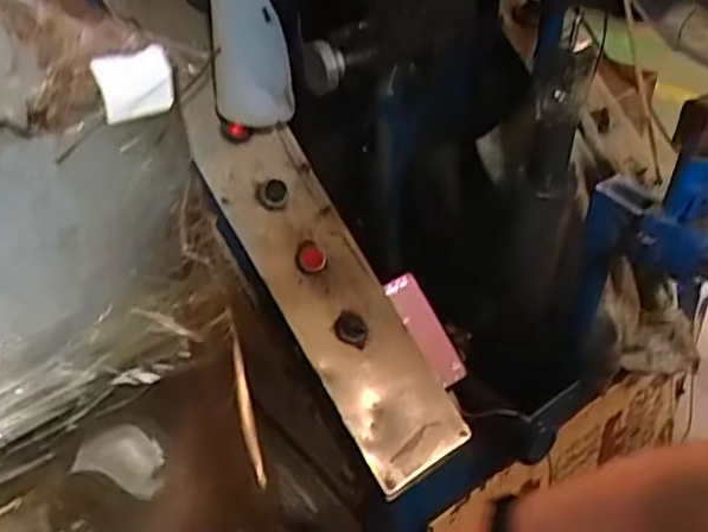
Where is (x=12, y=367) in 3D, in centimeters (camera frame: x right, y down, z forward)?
(-15.2, 4.5, 32.6)

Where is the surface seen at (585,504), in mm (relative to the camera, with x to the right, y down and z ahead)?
(127, 130, 386)

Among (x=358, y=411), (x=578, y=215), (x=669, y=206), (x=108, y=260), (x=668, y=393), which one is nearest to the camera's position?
(x=108, y=260)

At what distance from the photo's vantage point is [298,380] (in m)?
0.813

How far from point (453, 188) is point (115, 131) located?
0.704 m

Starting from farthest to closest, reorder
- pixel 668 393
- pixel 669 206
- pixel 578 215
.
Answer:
pixel 668 393, pixel 578 215, pixel 669 206

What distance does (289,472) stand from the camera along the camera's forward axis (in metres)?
0.959

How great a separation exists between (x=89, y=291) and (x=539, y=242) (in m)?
0.734

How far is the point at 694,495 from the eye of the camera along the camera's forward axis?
0.363 m

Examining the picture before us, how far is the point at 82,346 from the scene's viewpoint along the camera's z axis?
1.124ft

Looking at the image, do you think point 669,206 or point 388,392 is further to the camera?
point 388,392

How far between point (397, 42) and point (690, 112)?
386 mm

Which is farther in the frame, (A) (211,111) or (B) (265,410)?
(B) (265,410)

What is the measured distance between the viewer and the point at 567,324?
1078 millimetres

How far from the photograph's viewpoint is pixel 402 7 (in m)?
0.754

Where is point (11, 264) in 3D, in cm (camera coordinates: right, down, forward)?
(-14.2, -0.1, 30.3)

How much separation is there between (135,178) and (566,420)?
0.764 metres

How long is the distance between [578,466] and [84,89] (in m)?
0.911

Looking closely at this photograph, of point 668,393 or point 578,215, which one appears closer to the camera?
point 578,215

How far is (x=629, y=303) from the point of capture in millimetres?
923

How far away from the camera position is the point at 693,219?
2.248 feet

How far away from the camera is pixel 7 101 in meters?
0.265

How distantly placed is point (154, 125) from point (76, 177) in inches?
1.52
